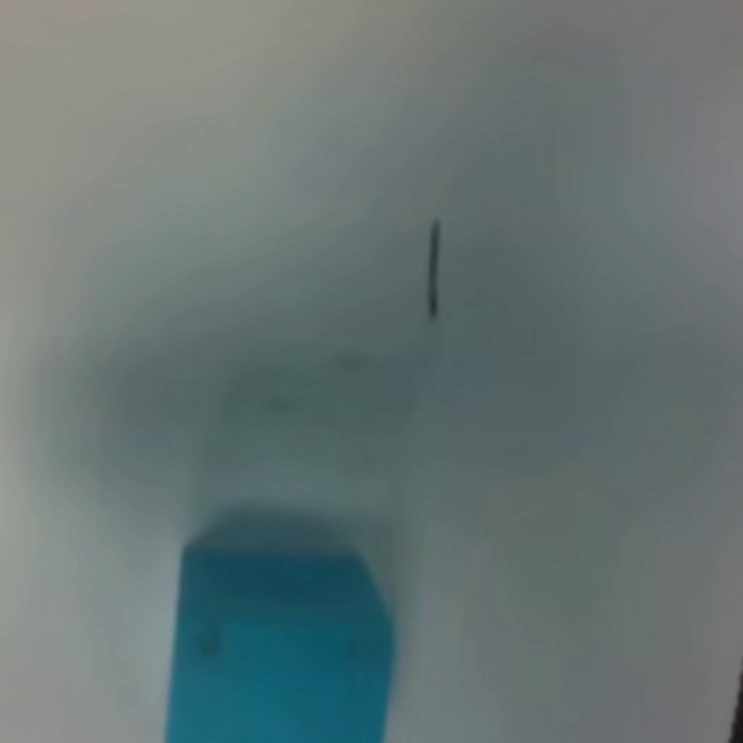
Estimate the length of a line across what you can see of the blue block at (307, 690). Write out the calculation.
Physical span ~ 3.8 cm
Endpoints: (173, 681), (388, 696)
Span in pixels = sqrt((388 - 173)**2 + (696 - 681)**2) = 216 px
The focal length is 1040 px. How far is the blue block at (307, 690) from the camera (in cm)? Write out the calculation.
Depth = focal length * physical span / span in pixels = 1040 * 3.8 / 216 = 18.3 cm
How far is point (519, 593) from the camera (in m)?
0.221
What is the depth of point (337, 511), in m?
0.217
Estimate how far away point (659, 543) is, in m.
0.221
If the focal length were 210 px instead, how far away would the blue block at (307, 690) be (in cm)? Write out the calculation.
Depth = focal length * physical span / span in pixels = 210 * 3.8 / 216 = 3.7 cm
